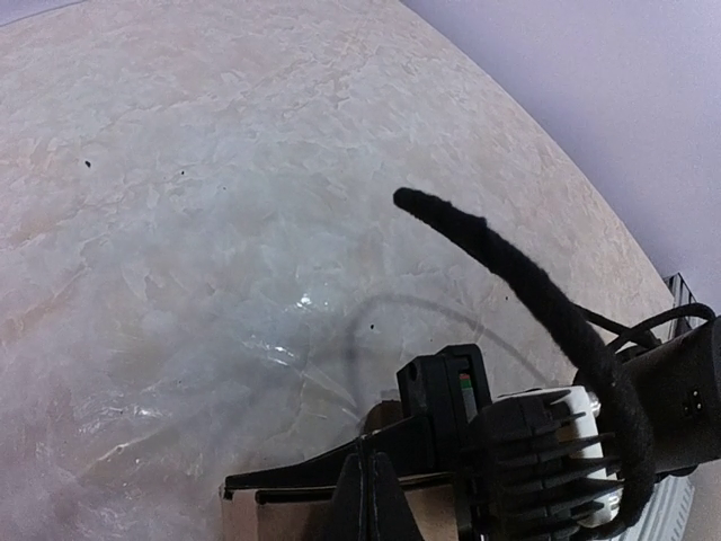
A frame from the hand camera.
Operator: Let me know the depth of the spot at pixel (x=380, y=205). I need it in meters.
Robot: The depth of the spot at pixel (x=380, y=205) is 0.292 meters.
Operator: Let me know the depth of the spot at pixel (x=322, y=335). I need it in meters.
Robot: The depth of the spot at pixel (x=322, y=335) is 0.224 meters.
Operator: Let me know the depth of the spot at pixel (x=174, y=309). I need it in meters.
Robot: The depth of the spot at pixel (x=174, y=309) is 0.195 meters.
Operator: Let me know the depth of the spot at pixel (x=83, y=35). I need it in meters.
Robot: The depth of the spot at pixel (x=83, y=35) is 0.257 meters.
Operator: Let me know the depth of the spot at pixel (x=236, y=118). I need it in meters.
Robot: The depth of the spot at pixel (x=236, y=118) is 0.278 meters.
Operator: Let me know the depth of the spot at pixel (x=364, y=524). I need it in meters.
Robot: The depth of the spot at pixel (x=364, y=524) is 0.063 meters.
